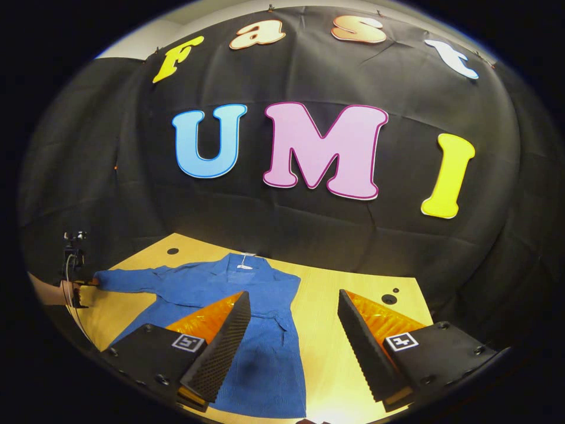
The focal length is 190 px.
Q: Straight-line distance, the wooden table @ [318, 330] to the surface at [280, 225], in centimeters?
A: 41.5 cm
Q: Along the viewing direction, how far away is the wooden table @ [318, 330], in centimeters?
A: 38.7 cm
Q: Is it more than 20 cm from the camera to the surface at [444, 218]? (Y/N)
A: Y
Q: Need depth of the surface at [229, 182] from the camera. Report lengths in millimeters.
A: 671 mm
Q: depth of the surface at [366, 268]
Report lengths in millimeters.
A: 642 mm
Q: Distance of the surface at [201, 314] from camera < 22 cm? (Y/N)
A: Y
